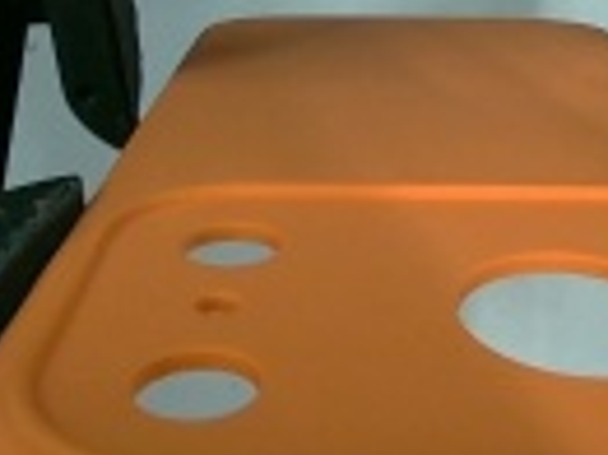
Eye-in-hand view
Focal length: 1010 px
Range to the orange phone case located at x=522, y=429? Answer in metres. Return JSON. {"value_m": 0.062}
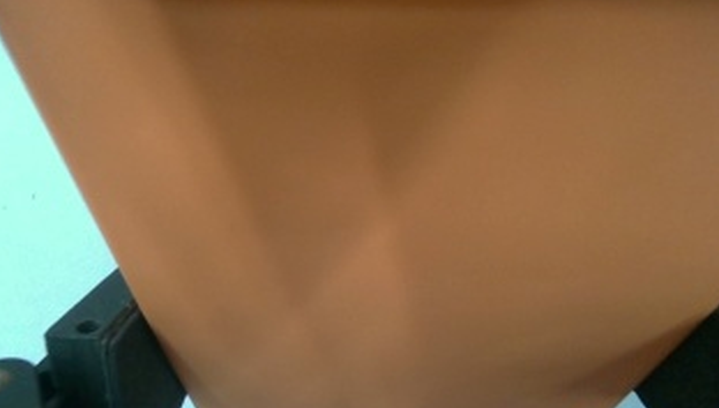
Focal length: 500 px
Range to the case located at x=415, y=238? Answer in metres. Return JSON. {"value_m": 0.052}
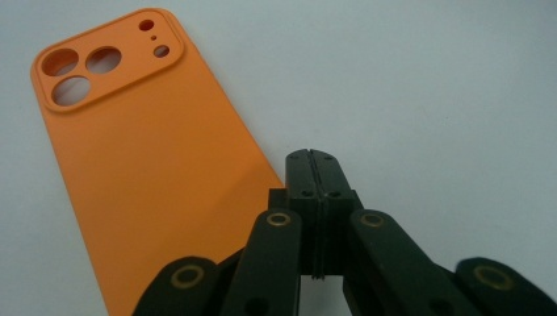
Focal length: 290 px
Range to the orange phone case located at x=141, y=163? Answer in metres. Return JSON. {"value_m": 0.120}
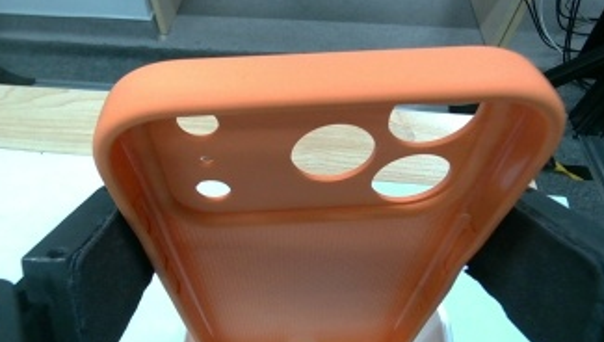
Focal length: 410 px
Range to the orange phone case located at x=328, y=227? Answer in metres. Return JSON. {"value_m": 0.088}
